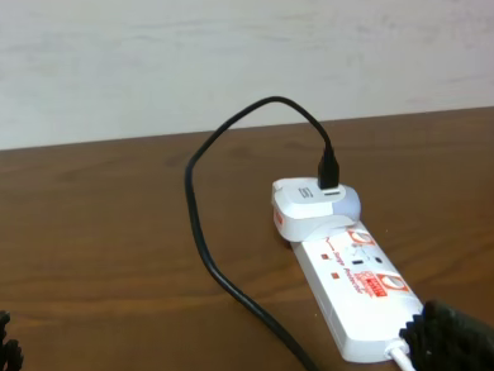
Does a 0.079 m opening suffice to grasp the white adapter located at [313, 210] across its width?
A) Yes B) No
A) Yes

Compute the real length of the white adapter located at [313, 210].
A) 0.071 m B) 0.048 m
A) 0.071 m

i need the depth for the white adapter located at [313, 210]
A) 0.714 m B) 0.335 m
B) 0.335 m

